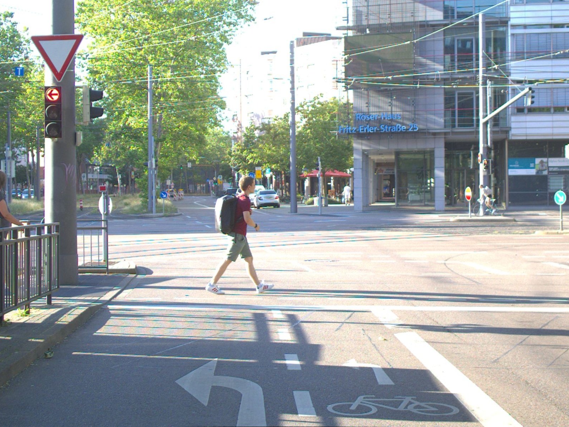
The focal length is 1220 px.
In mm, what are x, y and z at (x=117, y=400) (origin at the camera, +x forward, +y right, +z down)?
(8650, -1187, 1322)

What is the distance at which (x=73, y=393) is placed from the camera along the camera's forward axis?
903 cm

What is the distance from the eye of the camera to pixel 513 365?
10757 millimetres

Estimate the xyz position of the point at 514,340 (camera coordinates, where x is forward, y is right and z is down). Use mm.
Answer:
(12548, 2368, 1296)

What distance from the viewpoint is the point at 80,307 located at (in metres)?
14.6

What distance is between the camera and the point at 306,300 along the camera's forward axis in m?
16.8

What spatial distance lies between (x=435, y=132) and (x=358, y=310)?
60665 millimetres

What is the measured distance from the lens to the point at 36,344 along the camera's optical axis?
433 inches

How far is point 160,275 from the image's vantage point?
21365 mm

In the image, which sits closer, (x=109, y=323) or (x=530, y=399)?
(x=530, y=399)

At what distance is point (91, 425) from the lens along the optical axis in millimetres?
7872

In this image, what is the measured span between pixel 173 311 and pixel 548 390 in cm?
662

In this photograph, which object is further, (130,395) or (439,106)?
(439,106)

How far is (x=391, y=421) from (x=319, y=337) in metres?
4.42

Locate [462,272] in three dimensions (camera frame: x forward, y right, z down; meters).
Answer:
(22.72, 3.32, 1.09)

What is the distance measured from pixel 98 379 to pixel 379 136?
67.4m

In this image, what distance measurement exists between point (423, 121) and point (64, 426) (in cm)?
6720

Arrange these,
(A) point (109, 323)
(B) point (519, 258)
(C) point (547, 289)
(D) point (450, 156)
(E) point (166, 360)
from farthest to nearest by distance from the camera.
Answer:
(D) point (450, 156)
(B) point (519, 258)
(C) point (547, 289)
(A) point (109, 323)
(E) point (166, 360)

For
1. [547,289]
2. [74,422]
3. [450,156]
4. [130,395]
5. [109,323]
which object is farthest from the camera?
[450,156]

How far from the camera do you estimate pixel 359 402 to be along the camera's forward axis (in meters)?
8.78

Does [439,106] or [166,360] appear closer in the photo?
[166,360]

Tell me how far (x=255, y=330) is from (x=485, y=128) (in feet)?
203

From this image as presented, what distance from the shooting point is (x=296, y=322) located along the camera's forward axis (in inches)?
551
